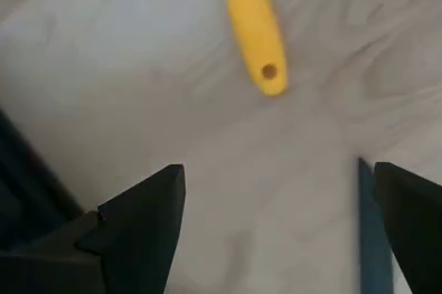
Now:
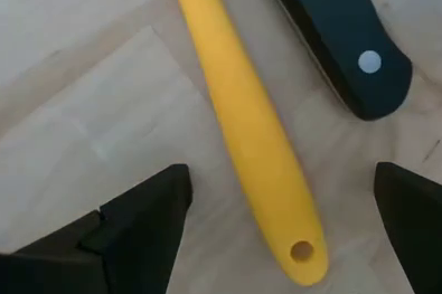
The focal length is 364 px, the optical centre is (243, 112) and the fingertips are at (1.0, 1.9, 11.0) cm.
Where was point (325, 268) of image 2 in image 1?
[284, 85]
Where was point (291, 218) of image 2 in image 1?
[266, 45]
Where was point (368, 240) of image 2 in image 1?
[319, 74]
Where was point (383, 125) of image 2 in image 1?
out of view
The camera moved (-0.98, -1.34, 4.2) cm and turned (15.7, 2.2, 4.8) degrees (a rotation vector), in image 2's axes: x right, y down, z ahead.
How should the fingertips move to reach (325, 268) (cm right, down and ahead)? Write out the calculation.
Match in image 1: (284, 85)
Lens distortion: small
With the camera's turn undone = (284, 85) rotated by (-15.7, -2.2, -4.8) degrees = (272, 183)
Shift in y = 183 − 268 = -85 px
Pixels from centre = 183 − 112 = 71 px
Depth = (focal length × move down − pixels from centre × move ahead) / shift = (364 × (-1.34) − 71 × 4.2) / (-85) = (-487.76 − 298.2) / (-85) = -785.96 / (-85) = 9.2 cm
Right of the camera = (x − centre x) × depth / focal length = (325 − 243) × 9.2 / 364 = 2.1 cm
Down from the camera = (y − centre y) × depth / focal length = (268 − 112) × 9.2 / 364 = 3.9 cm
From the fingertips = (right, down, depth) − fingertips = (2.1, 3.9, 9.2) − (1.0, 1.9, 11.0) = (1.1, 2.0, -1.8) cm
If I closed now, would that point be between the fingertips? maybe
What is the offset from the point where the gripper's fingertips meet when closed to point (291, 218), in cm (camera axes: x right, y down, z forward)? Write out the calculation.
Match in image 1: (266, 45)
Lens distortion: small
With the camera's turn undone = (266, 45) rotated by (-15.7, -2.2, -4.8) degrees = (250, 144)
Shift in y = 144 − 218 = -74 px
Pixels from centre = 144 − 112 = 32 px
Depth = (focal length × move down − pixels from centre × move ahead) / shift = (364 × (-1.34) − 32 × 4.2) / (-74) = (-487.76 − 134.4) / (-74) = -622.16 / (-74) = 8.4 cm
Right of the camera = (x − centre x) × depth / focal length = (291 − 243) × 8.4 / 364 = 1.1 cm
Down from the camera = (y − centre y) × depth / focal length = (218 − 112) × 8.4 / 364 = 2.4 cm
From the fingertips = (right, down, depth) − fingertips = (1.1, 2.4, 8.4) − (1.0, 1.9, 11.0) = (0.1, 0.5, -2.6) cm
If I closed now, would that point be between the fingertips? maybe
